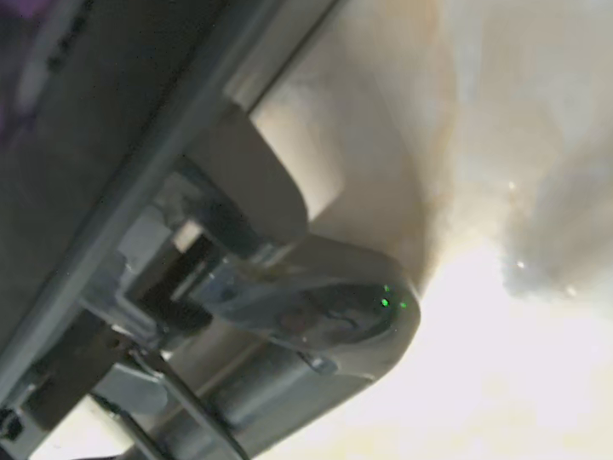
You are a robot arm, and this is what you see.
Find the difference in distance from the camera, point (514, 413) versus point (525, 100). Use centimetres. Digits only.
3.4

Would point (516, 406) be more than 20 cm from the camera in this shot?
no

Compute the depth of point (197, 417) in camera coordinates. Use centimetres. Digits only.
13.5

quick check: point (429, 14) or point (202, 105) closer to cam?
point (202, 105)

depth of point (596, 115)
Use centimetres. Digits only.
9.7

